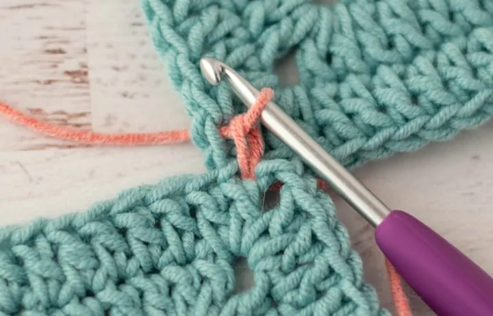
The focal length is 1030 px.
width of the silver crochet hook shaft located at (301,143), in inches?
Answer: 0.2 in
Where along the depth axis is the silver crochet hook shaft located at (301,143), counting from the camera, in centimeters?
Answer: 21.9 cm
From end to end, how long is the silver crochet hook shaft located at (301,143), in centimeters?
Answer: 5.1 cm
